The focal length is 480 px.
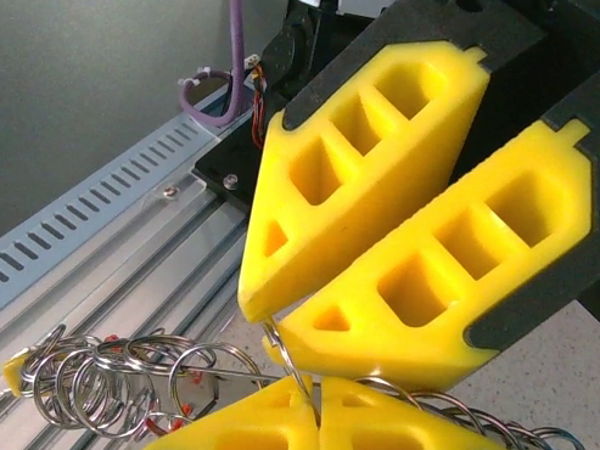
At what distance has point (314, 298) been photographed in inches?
3.30

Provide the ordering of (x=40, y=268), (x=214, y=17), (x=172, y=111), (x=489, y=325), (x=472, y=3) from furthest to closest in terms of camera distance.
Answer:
(x=214, y=17), (x=172, y=111), (x=40, y=268), (x=472, y=3), (x=489, y=325)

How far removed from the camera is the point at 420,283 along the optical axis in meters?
0.084

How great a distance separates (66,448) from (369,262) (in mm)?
257

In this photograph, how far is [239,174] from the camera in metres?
0.407

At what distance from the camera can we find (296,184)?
92mm

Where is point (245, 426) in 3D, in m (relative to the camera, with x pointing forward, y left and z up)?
(0.072, 0.008, -0.031)

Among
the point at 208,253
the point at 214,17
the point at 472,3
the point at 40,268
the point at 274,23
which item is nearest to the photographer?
the point at 472,3

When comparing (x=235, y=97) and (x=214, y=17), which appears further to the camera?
(x=214, y=17)

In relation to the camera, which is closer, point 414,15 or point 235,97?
point 414,15

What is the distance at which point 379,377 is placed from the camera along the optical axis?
0.083m

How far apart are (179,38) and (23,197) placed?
25.2 centimetres

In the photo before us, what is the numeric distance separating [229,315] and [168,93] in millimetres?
230

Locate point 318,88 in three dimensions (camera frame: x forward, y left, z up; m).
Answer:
(0.094, -0.004, 0.027)

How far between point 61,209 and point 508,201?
1.093 feet

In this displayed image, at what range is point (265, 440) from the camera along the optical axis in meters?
0.072

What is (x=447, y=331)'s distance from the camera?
2.95 inches

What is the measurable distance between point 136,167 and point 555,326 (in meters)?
0.404

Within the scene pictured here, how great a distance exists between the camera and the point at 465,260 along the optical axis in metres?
0.084

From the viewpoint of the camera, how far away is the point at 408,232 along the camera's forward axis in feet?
0.265

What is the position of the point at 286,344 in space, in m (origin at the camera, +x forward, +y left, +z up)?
(0.084, 0.002, -0.021)

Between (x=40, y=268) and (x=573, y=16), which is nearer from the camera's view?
(x=573, y=16)
